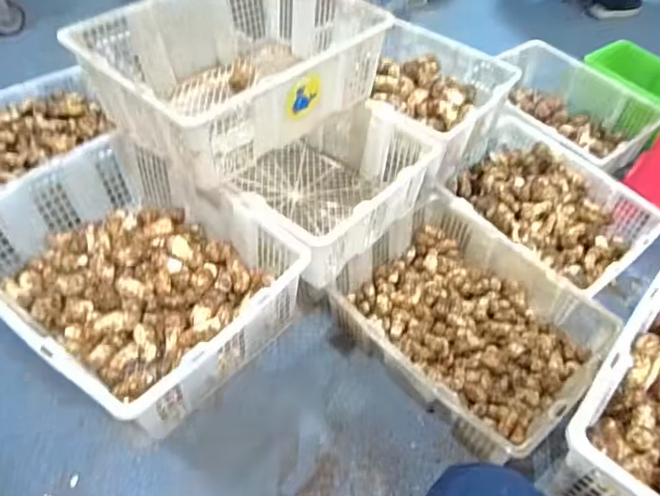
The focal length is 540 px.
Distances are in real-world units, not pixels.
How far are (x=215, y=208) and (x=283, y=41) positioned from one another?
0.46 meters

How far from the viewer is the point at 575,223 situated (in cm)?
116.9

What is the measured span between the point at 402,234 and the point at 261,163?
33.9 cm

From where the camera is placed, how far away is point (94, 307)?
90.6 cm

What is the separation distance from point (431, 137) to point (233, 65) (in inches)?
17.22

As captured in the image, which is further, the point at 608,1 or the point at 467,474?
the point at 608,1

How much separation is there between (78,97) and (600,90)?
4.421 ft

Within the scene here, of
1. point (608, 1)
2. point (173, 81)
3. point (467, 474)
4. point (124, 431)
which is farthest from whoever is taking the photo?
point (608, 1)

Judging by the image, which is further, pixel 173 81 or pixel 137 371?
pixel 173 81

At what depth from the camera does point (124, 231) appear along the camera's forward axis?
39.33 inches

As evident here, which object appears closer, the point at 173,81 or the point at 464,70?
the point at 173,81

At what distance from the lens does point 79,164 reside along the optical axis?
991 mm

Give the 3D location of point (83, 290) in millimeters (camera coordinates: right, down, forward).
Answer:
(-397, 69, 921)

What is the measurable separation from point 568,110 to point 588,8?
2.255 ft

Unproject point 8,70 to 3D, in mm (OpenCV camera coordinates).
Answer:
(-922, -512, 1662)

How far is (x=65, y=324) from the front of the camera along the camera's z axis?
2.920 ft

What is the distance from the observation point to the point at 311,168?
1.18 m

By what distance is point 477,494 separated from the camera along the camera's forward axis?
20.18 inches

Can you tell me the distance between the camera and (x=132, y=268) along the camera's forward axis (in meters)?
0.94

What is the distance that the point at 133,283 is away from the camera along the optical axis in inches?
35.42

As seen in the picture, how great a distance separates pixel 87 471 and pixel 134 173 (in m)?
0.52

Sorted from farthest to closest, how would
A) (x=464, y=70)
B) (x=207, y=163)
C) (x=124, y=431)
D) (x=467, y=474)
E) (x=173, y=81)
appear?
(x=464, y=70) > (x=173, y=81) > (x=124, y=431) > (x=207, y=163) > (x=467, y=474)

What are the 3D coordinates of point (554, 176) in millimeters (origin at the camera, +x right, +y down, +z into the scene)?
(527, -167, 1235)
